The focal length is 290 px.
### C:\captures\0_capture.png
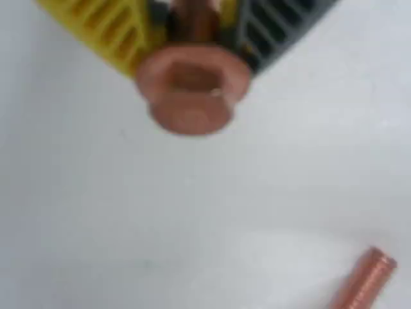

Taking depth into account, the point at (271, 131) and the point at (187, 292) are 116mm apart.
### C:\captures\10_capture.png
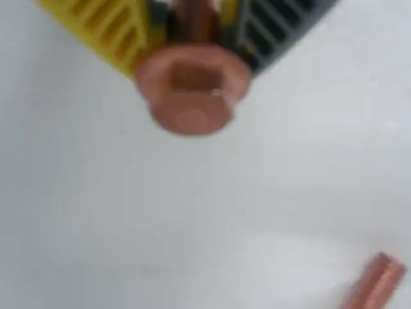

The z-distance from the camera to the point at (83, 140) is 192mm.
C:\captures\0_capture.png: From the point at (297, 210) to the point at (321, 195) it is 18mm.
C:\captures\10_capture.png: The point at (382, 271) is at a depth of 179mm.
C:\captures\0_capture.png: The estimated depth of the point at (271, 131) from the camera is 191mm.
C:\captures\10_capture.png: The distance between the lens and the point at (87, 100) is 195mm.
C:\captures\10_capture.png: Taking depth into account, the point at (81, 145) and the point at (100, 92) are 37mm apart.
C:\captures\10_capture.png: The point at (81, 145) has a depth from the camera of 192mm.
